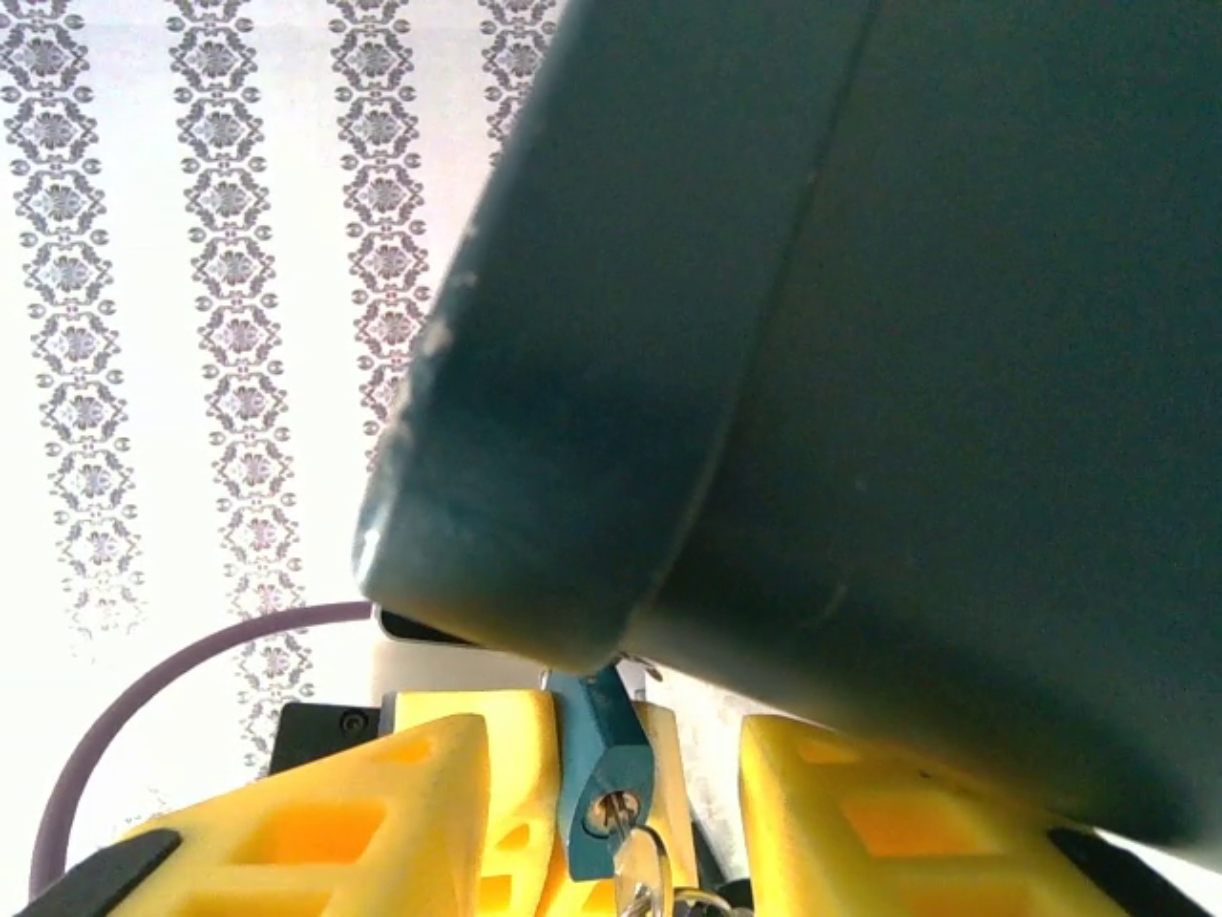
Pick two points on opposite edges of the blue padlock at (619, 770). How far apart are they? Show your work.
Physical size ≈ 1.4 cm
Endpoints: (561, 776), (654, 767)
Size in the image = √((654 − 561)² + (776 − 767)²) = 93 px
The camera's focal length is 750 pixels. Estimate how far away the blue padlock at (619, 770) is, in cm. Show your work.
Distance from the camera = focal length × physical size ÷ size in the image = 750 × 1.4 ÷ 93 = 11.3 cm
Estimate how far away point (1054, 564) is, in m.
0.06
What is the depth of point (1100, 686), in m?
0.06
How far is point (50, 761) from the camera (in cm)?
66.7
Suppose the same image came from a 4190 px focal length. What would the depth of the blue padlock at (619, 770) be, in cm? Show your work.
Distance from the camera = focal length × physical size ÷ size in the image = 4190 × 1.4 ÷ 93 = 63.1 cm
